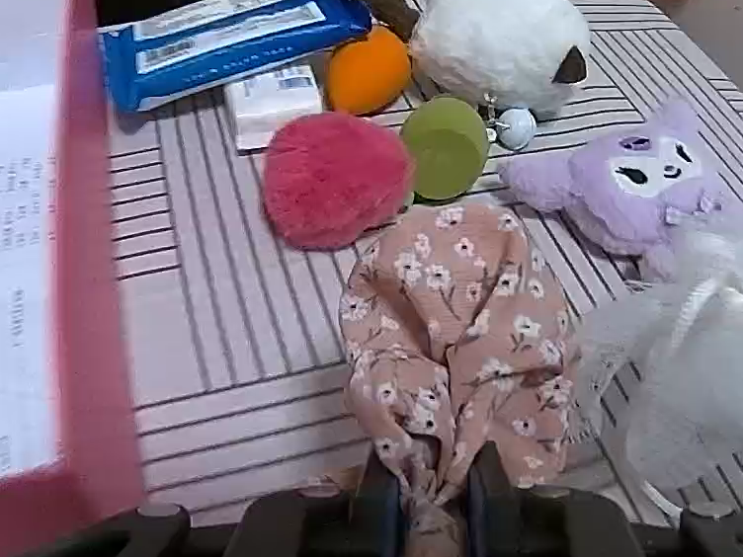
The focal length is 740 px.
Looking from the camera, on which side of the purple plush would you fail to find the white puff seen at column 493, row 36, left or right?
Right
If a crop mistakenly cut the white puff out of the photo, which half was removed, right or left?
Right
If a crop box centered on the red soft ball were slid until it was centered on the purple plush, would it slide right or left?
Right
